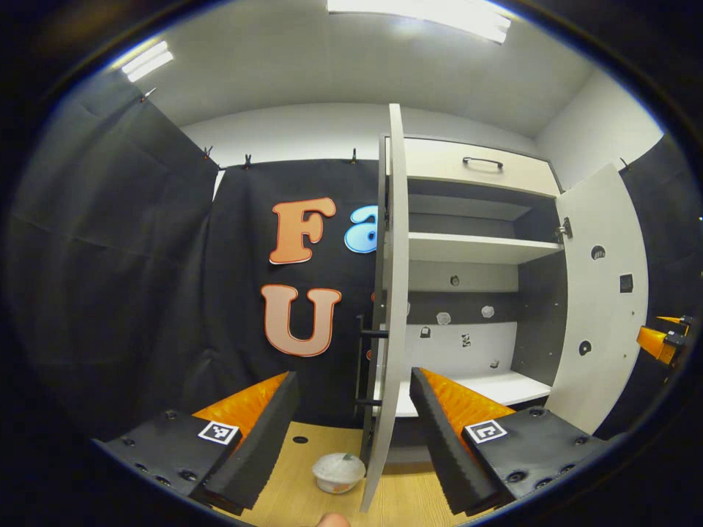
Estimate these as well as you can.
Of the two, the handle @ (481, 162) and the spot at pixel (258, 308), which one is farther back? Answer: the spot at pixel (258, 308)
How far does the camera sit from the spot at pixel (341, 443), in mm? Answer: 533 millimetres
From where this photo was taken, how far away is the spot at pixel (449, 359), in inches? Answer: 22.6 inches
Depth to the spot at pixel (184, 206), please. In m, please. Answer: 0.798 metres
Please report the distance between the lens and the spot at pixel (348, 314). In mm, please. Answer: 754 millimetres
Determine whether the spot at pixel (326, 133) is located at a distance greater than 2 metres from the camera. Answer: no
